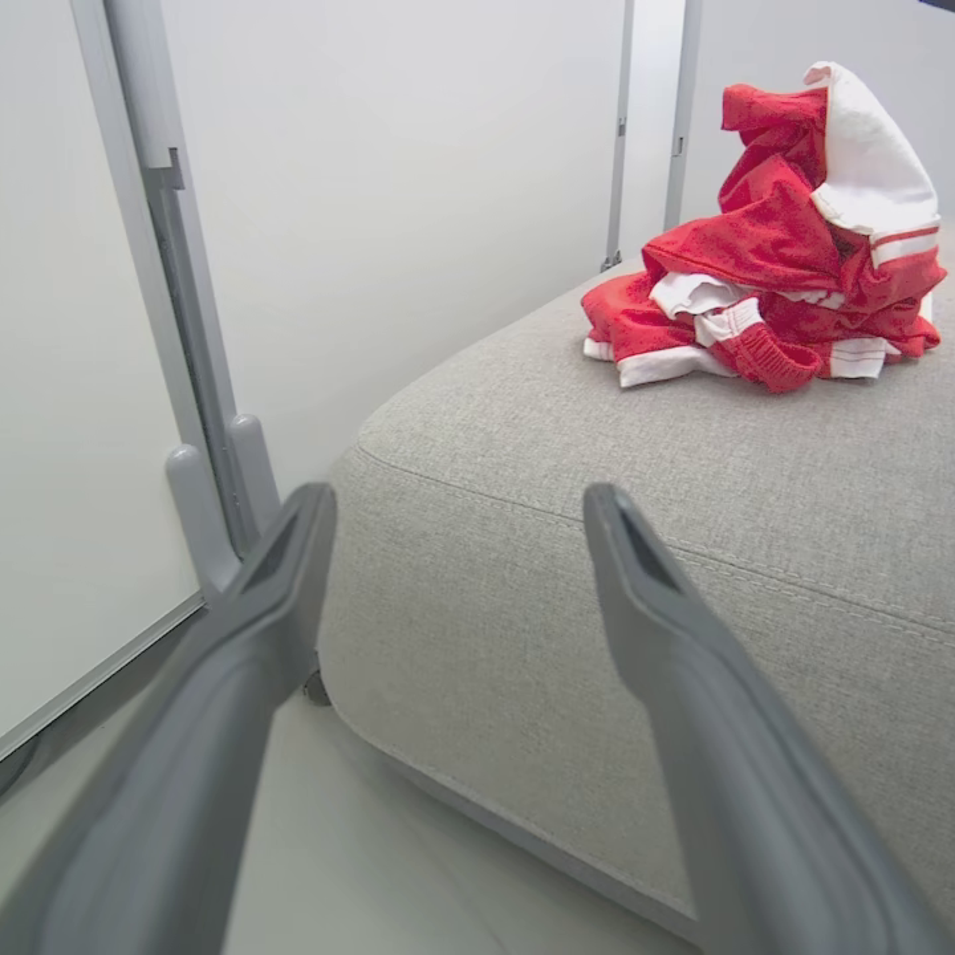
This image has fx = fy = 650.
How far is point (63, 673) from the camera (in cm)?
56.5
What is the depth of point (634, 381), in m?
0.394
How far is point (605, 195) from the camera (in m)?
1.389
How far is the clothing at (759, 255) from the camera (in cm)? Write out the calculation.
Actual span ≈ 17.7 cm
Edges: (744, 85), (771, 389)
Apparent span = √((771 − 744)² + (389 − 85)²) = 305 px
Distance = focal length × actual span / apparent span = 650 × 17.7 / 305 = 37.7 cm
